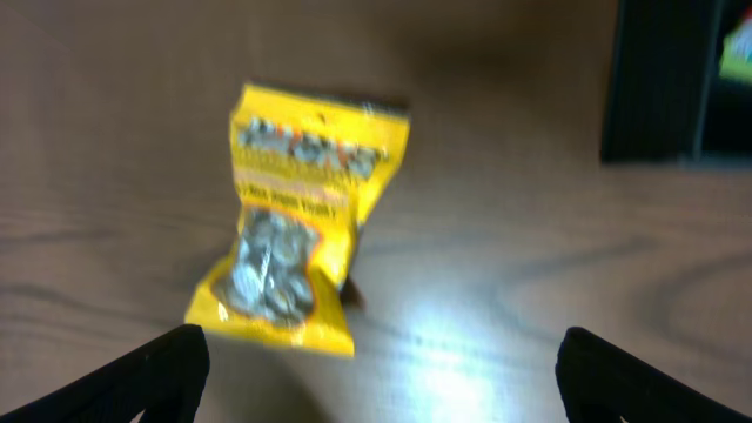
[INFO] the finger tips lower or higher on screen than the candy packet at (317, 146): Lower.
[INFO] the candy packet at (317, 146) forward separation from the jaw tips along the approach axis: 0.146m.
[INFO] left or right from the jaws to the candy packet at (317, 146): Left.
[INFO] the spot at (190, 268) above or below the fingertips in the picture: Above.
